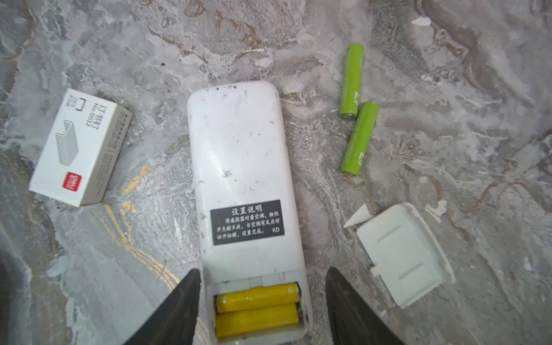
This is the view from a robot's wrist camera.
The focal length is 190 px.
gripper line to the black label, vertical (wrist cam) (cm; count down as positive)	-1.8
the black label depth (from camera) (cm)	10.2
the black label horizontal offset from tool tip (cm; use signs: + is right)	-1.0
